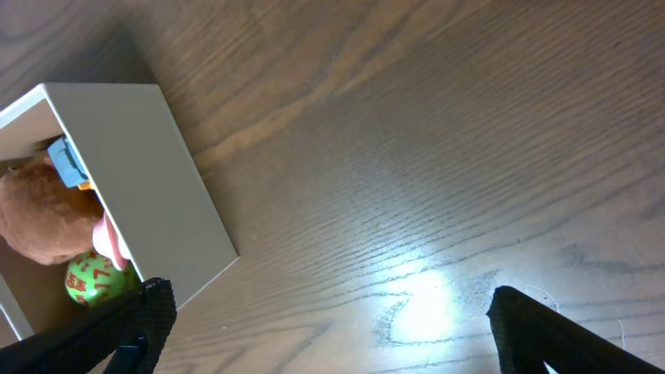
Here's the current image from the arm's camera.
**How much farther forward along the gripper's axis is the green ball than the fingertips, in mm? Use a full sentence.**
Measured along the approach axis, the fingertips are short of the green ball by 184 mm.

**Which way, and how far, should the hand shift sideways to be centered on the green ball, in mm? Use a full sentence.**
The side offset from the fingertips to the green ball works out to 229 mm to the left.

